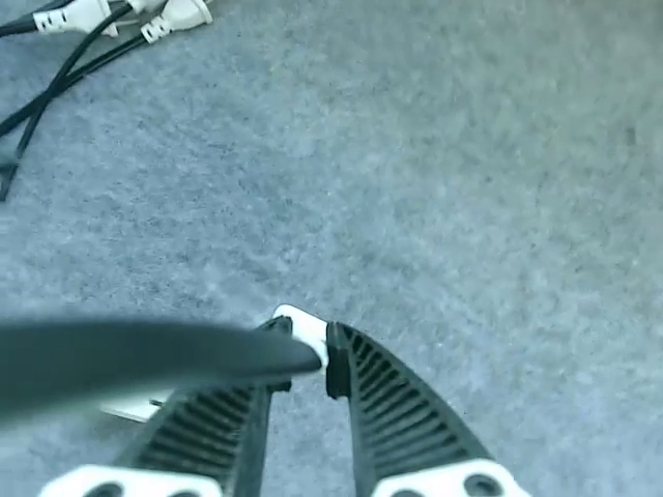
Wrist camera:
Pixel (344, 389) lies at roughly 11 centimeters from the camera.
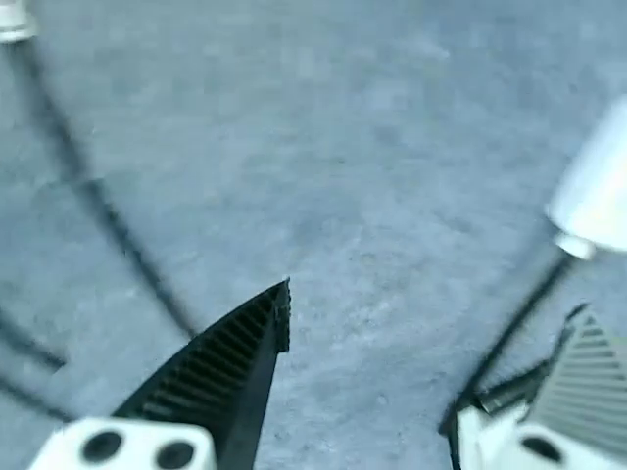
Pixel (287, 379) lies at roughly 22 centimeters from the camera.
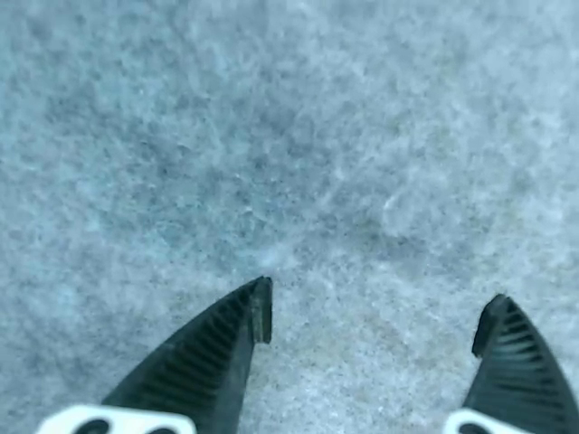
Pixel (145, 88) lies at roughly 11 centimeters from the camera.
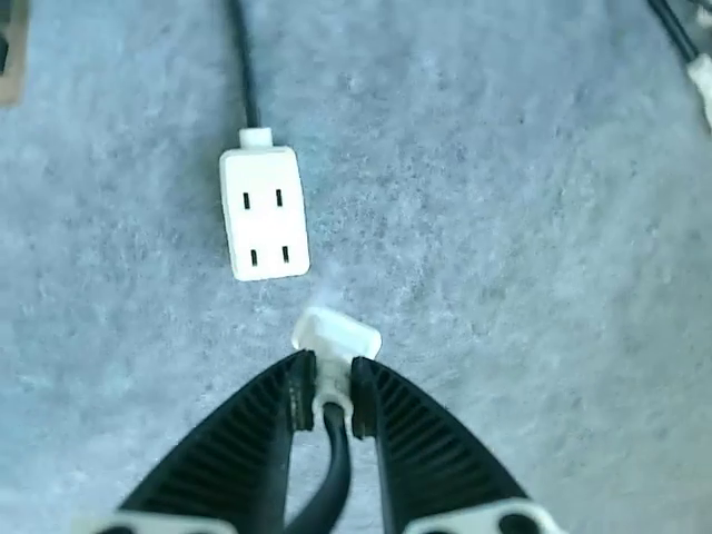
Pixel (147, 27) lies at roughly 18 centimeters from the camera.
